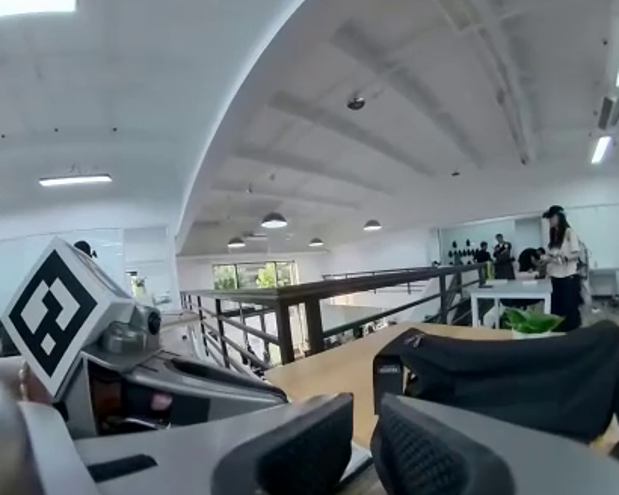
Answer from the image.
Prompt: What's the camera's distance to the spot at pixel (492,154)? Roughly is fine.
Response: Close to 416 cm.

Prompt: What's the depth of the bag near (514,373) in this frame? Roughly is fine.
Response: That's 23 cm.

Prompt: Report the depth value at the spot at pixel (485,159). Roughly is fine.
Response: Close to 443 cm.

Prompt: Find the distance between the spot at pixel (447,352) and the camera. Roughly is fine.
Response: Close to 32 cm.

